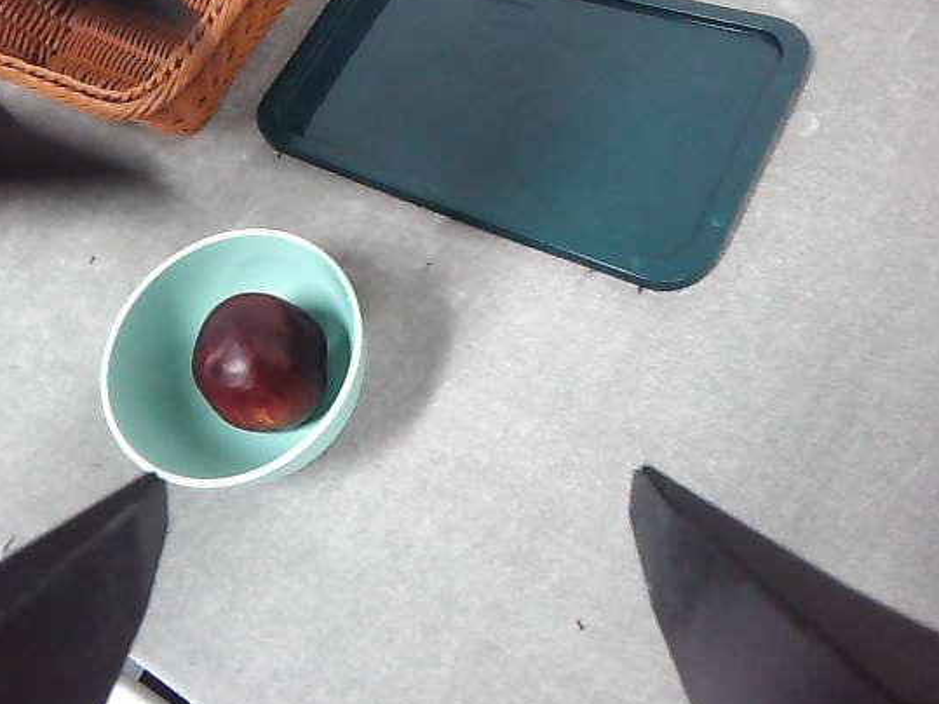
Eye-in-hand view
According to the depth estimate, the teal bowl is 36.3 cm from the camera.
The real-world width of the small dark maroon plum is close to 5.8 cm.
